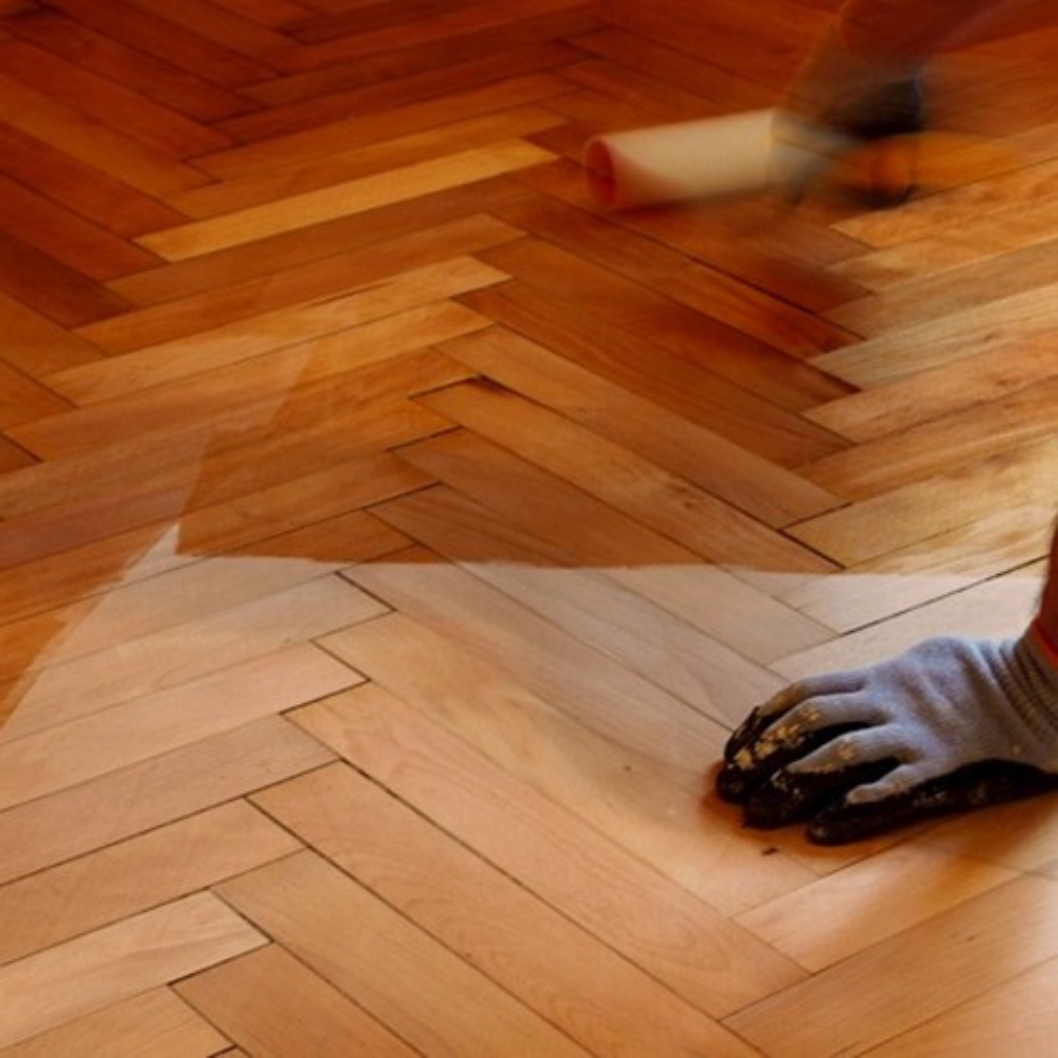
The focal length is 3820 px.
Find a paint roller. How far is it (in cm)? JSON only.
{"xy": [771, 161], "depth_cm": 305.1}
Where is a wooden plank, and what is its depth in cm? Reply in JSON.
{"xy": [549, 851], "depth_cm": 243.7}
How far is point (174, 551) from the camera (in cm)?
275.1
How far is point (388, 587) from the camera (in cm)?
270.1
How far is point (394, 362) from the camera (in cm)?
300.1
